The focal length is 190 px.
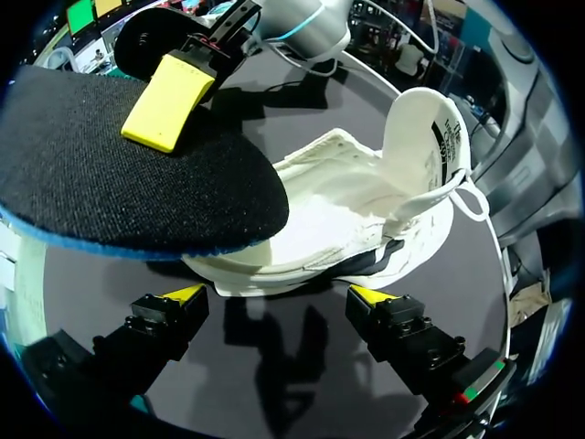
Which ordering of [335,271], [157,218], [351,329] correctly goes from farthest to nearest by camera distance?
1. [351,329]
2. [335,271]
3. [157,218]

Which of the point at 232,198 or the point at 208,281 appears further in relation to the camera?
the point at 208,281

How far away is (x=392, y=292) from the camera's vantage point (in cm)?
18.1

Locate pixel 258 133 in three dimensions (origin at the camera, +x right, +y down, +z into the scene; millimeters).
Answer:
(-44, -134, 279)

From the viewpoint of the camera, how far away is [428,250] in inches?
6.14

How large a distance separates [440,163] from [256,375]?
0.222 meters

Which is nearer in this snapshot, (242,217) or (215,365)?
(242,217)

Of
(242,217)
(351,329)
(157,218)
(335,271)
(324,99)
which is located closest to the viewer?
(157,218)

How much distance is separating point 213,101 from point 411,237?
41.3 centimetres

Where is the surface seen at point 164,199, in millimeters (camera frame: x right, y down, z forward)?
(-34, -5, 46)

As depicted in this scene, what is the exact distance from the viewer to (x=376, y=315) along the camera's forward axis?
7.3cm

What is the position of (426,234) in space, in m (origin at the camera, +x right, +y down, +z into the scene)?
(0.133, 0.015, 0.148)

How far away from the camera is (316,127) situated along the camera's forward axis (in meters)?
0.290

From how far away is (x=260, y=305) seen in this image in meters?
0.175

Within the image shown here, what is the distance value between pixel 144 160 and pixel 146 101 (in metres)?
0.023

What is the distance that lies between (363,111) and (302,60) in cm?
32.6

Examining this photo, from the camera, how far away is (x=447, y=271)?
0.189m

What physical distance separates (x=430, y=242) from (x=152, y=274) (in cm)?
30.5

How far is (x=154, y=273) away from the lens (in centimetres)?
18.2

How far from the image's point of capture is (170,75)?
0.160 ft

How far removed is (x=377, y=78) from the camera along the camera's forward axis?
0.442 metres

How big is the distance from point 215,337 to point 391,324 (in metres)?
0.168
